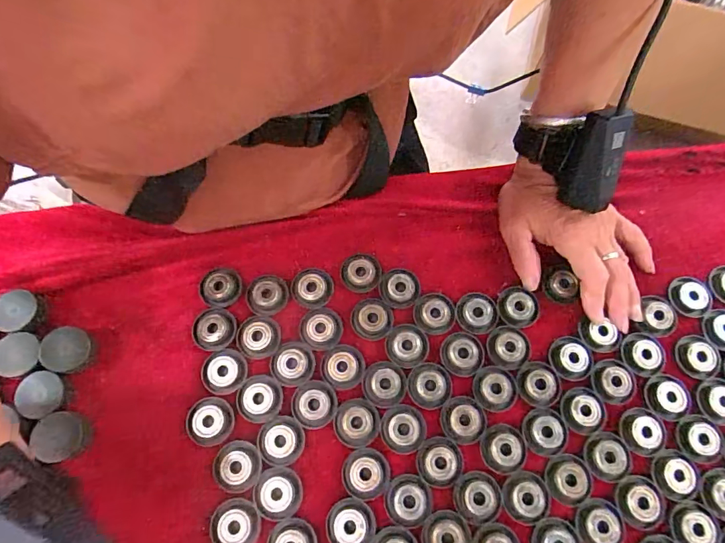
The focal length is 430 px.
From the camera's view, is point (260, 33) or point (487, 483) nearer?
point (260, 33)

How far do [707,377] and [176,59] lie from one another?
0.40m

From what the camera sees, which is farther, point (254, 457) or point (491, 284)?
point (491, 284)

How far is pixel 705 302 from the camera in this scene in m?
0.34

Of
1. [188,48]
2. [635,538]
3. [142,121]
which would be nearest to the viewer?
[188,48]

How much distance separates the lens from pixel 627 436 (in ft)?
1.02

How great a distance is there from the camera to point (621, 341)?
33.2 cm

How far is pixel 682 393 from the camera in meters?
0.32

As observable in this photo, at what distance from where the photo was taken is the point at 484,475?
29.8cm

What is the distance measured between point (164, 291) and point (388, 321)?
0.18m

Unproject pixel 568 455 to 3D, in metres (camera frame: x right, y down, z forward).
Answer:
(0.147, 0.131, 0.304)

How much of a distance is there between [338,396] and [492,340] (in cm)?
12.5

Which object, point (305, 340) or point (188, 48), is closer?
point (188, 48)

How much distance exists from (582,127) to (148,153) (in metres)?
0.28

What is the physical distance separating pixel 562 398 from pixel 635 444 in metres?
0.06

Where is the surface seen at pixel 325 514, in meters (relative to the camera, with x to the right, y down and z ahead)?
(-0.026, 0.166, 0.292)

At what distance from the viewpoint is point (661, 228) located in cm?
36.8

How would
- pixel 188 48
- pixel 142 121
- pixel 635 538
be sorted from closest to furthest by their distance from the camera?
pixel 188 48 → pixel 142 121 → pixel 635 538

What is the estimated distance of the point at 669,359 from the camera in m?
0.33

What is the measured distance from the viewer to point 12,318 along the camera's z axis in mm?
319

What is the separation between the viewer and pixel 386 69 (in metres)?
0.22

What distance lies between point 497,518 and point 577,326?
0.15 m

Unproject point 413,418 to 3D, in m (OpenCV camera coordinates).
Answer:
(0.037, 0.106, 0.307)
